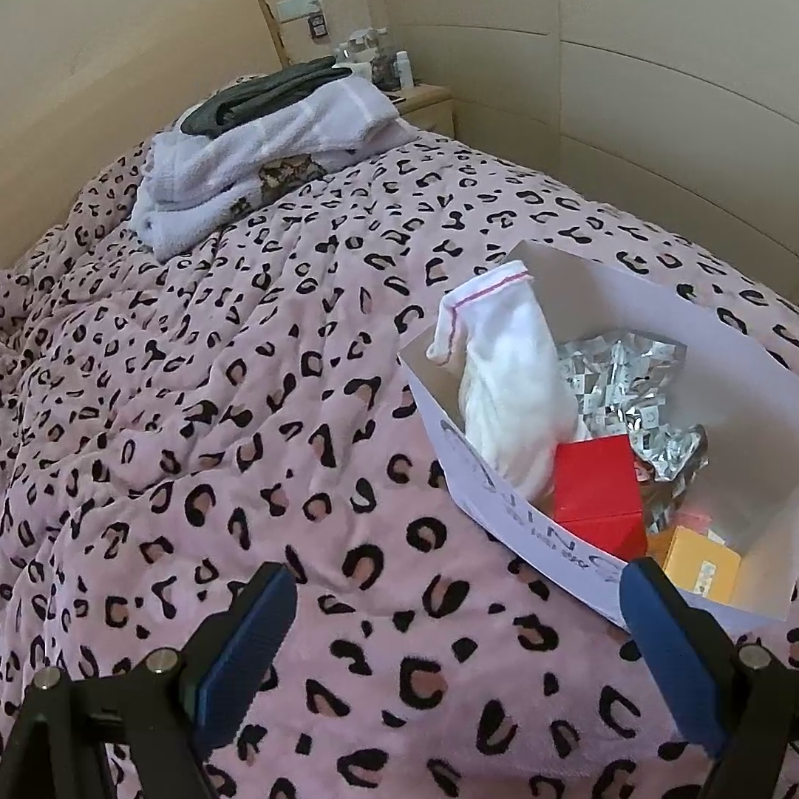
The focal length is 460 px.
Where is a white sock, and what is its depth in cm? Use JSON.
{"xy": [509, 388], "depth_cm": 20.2}
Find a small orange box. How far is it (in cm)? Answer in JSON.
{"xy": [700, 566], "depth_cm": 19.5}
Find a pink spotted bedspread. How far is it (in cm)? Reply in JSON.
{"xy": [176, 426], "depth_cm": 39.1}
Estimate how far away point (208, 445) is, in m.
0.389
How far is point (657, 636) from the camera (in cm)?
8.8
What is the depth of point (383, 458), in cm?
37.1
